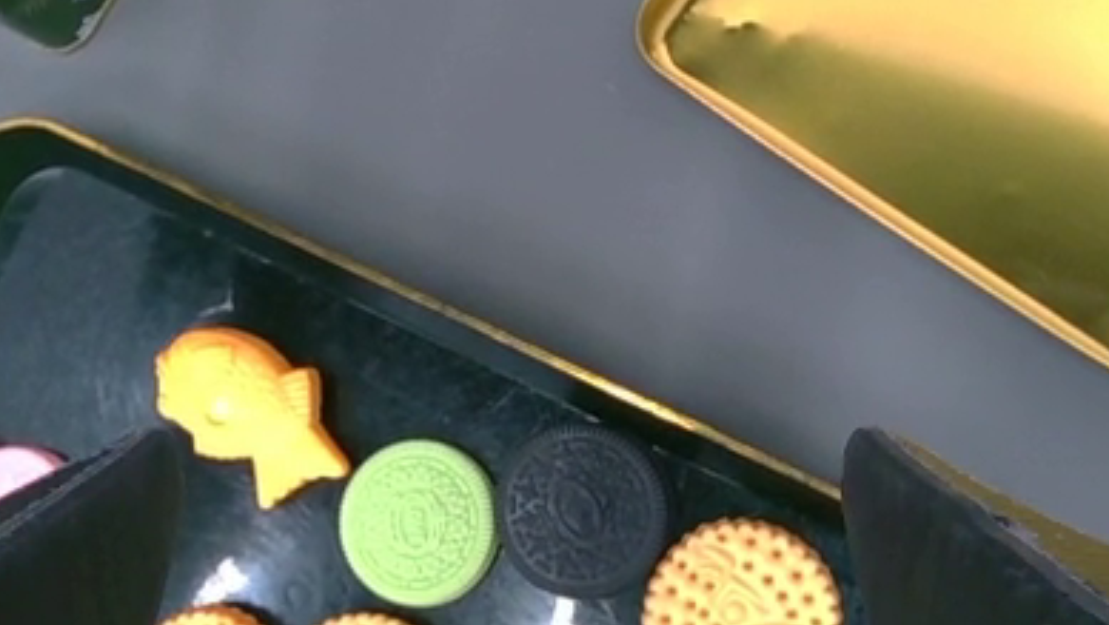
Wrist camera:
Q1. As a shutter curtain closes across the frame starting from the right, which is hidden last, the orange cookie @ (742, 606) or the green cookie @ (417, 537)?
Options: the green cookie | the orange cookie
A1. the green cookie

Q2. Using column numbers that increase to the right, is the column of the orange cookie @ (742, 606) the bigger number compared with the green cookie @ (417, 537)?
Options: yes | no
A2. yes

